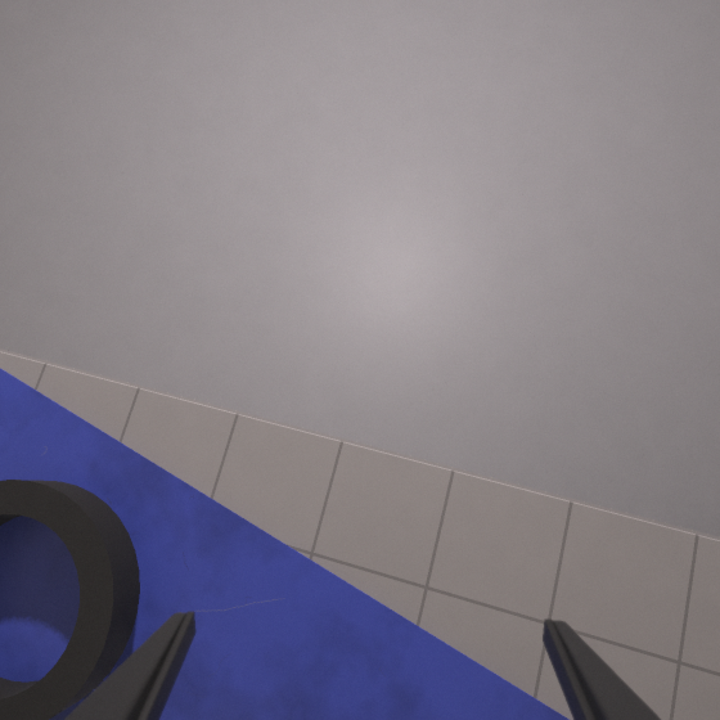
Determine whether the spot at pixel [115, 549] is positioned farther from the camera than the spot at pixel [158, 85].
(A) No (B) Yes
(A)

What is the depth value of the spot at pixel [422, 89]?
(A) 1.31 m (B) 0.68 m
(A)

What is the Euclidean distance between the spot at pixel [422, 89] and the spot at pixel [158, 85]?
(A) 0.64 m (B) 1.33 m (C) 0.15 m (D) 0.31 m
(A)

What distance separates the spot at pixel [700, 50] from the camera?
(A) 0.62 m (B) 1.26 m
(B)

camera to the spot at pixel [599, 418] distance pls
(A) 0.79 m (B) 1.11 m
(B)

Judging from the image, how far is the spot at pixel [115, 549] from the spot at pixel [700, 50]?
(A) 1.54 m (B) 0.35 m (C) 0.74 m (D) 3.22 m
(A)

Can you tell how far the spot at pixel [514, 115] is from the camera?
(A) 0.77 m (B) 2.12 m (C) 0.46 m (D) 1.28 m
(D)

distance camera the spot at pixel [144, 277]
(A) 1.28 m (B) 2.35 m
(A)

